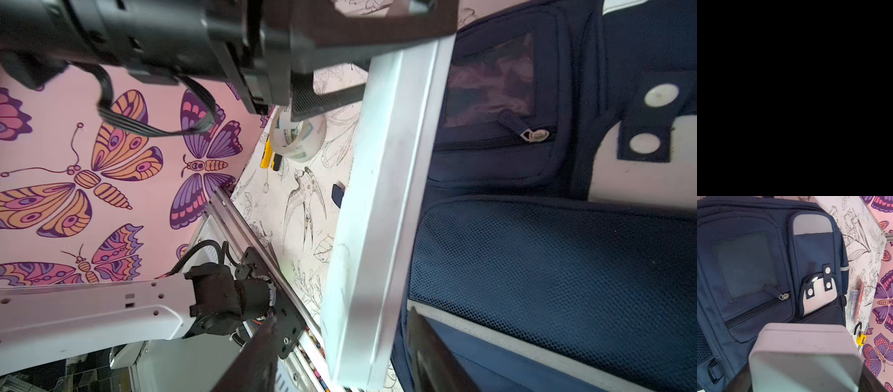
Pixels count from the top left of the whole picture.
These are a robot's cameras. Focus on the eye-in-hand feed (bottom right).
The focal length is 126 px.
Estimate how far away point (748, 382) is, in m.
0.070
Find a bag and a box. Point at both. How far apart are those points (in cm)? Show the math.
Bag: at (740, 267), depth ≈ 18.3 cm
Box: at (804, 364), depth ≈ 6.5 cm
Offset across the image ≈ 11.4 cm
Depth offset = 18.3 − 6.5 = 11.8 cm
Straight-line distance = √(offset across the image² + depth offset²) = √(11.4² + 11.8²) = 16.4 cm
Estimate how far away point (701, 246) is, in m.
0.153
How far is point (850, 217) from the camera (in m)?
0.442
